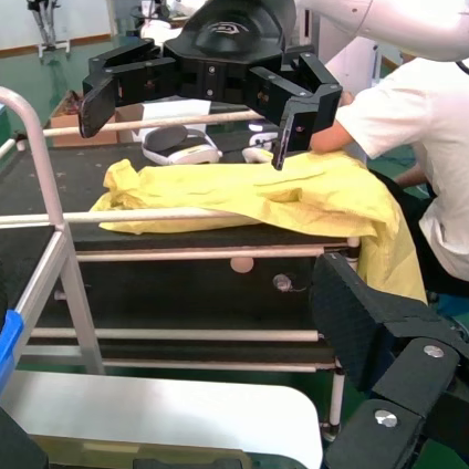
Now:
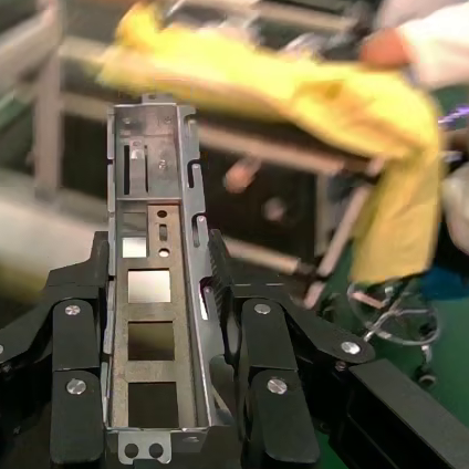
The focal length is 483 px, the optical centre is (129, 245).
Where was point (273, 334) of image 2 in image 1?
on the gripper
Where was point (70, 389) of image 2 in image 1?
on the gripper
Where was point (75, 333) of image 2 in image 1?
on the gripper
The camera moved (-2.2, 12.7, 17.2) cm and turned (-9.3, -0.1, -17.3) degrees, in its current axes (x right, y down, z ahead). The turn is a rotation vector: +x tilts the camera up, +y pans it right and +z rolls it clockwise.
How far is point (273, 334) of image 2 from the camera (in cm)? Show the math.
In image 1: it moves with the camera, so can't triangulate
Depth by eye ~ 11.5 cm
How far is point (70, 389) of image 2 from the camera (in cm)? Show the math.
In image 1: it moves with the camera, so can't triangulate
Depth by eye ~ 9.9 cm
